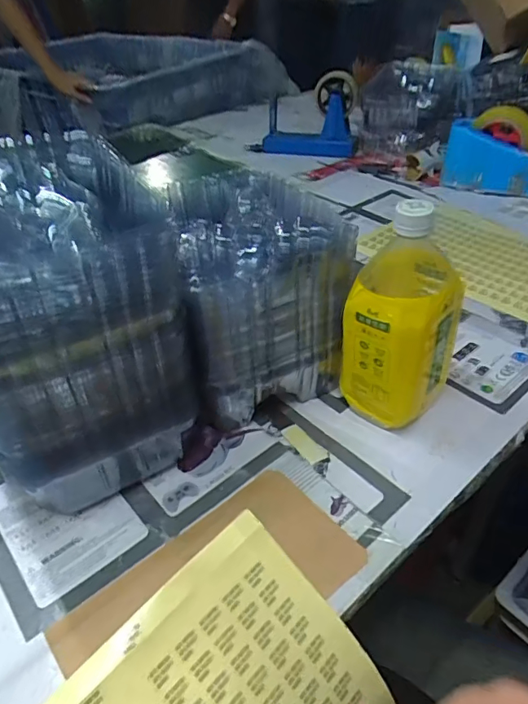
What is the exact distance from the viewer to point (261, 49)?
1.269m

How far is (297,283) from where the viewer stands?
0.403 meters

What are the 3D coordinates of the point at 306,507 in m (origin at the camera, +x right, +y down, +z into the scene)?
(0.035, 0.129, 0.408)

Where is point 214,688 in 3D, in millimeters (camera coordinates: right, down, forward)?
(-30, 205, 300)

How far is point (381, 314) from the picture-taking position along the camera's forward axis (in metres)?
0.393

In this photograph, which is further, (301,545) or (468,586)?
(468,586)

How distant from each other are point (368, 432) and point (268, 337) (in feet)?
0.463

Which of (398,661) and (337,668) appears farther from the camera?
(398,661)

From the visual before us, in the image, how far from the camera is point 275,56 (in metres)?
1.333

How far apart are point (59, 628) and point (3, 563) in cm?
7.5

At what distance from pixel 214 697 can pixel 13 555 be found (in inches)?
7.48

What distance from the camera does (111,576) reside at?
1.204 feet

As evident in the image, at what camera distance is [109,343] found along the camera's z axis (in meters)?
0.324

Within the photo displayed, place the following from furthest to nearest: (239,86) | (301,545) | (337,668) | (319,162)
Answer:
(239,86)
(319,162)
(301,545)
(337,668)

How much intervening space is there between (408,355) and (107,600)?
29.4 cm

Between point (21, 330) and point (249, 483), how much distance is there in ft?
0.744

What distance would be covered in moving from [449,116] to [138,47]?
3.012 feet

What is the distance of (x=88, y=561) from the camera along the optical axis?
0.377 meters

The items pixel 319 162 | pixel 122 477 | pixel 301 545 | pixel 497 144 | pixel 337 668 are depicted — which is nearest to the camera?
pixel 337 668

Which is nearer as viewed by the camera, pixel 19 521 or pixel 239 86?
pixel 19 521

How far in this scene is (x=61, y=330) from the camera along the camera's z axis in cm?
29.7

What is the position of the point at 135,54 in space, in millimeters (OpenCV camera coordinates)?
(-379, -880, 1456)

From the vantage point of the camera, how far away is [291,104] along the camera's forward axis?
1.213 meters
